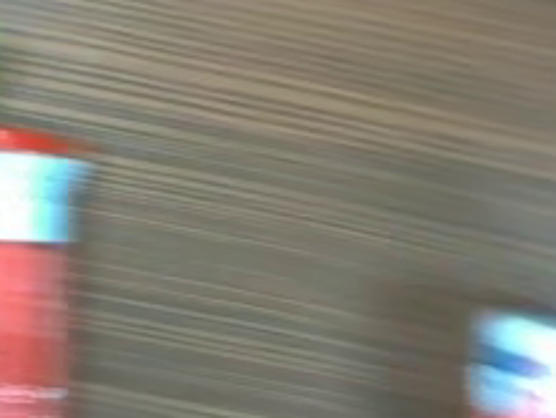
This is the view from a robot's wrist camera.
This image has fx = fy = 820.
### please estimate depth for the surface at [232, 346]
About 235 millimeters.

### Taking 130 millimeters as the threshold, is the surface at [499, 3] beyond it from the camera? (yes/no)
Yes.

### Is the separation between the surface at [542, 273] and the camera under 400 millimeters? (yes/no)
Yes.

